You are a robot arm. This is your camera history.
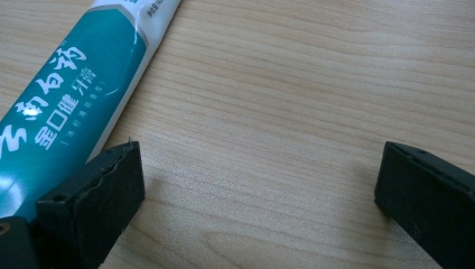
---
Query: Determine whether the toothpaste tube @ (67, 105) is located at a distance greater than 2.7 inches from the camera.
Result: Yes.
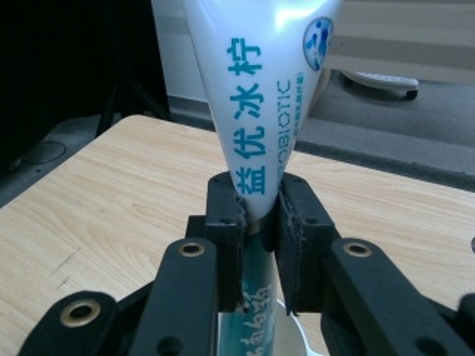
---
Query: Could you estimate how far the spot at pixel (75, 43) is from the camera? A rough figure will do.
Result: Approx. 53 inches.
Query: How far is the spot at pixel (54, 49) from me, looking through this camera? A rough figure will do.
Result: Approx. 51 inches.
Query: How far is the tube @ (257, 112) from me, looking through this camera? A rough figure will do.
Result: Approx. 3 inches.
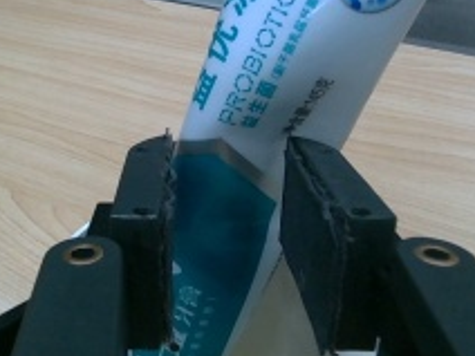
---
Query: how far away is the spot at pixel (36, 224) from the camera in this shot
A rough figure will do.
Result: Approx. 10 inches.
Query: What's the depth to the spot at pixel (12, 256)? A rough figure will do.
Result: Approx. 9 inches.
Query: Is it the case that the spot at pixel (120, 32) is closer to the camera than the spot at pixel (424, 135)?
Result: No.
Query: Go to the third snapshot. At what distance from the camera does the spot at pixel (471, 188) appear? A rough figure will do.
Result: Approx. 11 inches.
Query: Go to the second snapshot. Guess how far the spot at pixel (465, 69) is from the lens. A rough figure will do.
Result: Approx. 44 inches.
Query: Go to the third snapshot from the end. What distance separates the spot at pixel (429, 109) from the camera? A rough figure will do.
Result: Approx. 5 inches.
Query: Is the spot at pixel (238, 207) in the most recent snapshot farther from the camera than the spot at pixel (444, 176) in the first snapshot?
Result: Yes.
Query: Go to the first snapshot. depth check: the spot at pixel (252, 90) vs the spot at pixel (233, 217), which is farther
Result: The spot at pixel (252, 90).
